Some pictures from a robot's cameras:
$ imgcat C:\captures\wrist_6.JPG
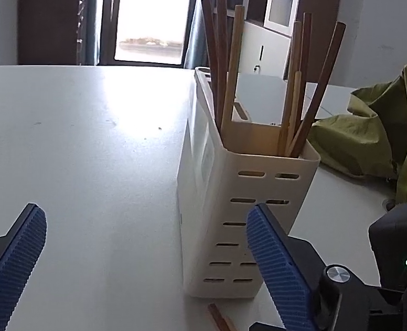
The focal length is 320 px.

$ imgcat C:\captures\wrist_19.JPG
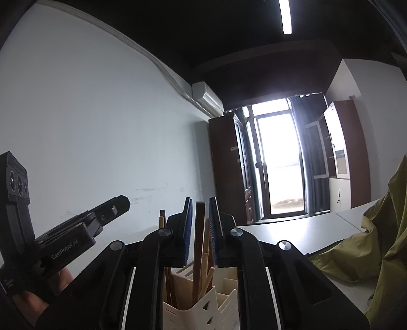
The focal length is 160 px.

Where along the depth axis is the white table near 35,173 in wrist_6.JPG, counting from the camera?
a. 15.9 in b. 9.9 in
a
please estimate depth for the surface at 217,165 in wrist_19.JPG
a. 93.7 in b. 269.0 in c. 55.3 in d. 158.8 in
a
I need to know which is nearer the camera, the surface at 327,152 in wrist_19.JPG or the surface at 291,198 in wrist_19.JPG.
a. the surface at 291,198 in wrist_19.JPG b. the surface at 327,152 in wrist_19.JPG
b
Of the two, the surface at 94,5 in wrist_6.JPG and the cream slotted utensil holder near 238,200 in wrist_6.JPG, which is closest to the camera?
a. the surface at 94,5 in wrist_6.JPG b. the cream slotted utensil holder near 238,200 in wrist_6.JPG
b
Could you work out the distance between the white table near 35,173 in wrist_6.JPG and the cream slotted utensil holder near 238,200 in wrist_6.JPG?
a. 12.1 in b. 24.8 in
a
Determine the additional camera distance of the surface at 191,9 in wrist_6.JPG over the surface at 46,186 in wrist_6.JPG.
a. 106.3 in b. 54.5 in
a
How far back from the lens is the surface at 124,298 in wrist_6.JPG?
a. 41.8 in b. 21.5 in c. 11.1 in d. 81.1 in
c
